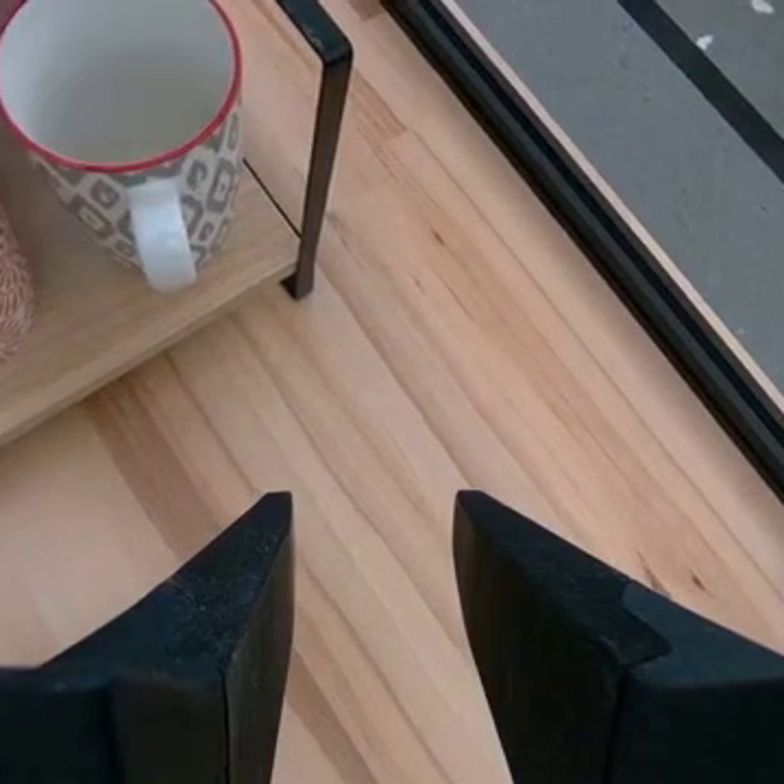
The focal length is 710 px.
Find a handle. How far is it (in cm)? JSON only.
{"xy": [153, 197], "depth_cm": 23.4}
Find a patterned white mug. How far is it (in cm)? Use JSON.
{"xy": [114, 68], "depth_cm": 26.5}
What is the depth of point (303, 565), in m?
0.345
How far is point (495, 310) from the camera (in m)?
0.387
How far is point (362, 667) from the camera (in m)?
0.334
